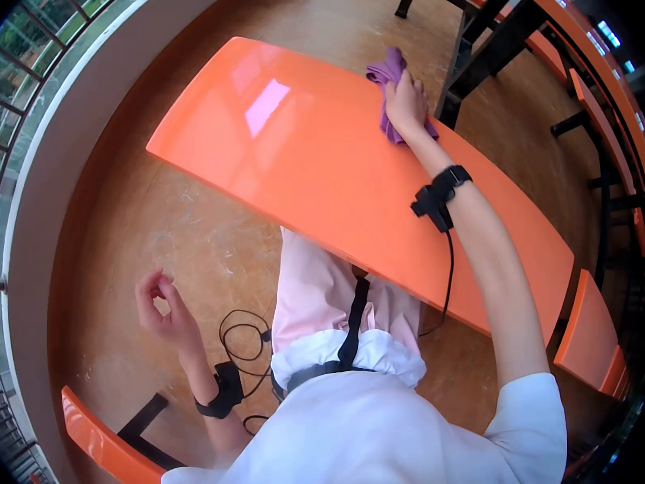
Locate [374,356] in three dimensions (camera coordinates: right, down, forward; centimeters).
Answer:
(9.0, 19.4, 38.4)

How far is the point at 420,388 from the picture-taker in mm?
841

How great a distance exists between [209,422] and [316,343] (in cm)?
22.9

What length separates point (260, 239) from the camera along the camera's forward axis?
77.0 cm

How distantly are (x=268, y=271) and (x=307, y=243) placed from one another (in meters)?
0.298

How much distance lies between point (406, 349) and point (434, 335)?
46.6cm

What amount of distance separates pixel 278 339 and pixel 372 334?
0.202 m

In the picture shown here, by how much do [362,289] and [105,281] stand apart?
1.016 m

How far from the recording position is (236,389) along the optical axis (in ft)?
1.018

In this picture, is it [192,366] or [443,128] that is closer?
[192,366]

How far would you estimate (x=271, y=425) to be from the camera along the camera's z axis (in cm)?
20.5

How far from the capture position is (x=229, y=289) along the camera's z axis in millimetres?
746

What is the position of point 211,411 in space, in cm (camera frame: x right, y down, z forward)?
(-15.1, 23.4, 25.7)

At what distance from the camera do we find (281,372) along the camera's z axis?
1.302 ft

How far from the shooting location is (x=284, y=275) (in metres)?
0.536

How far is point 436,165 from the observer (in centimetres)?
27.8

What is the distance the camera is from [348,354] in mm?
384

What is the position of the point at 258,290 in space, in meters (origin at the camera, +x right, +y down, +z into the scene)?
(-0.205, 0.154, 0.769)

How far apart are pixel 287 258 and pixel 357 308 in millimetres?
187
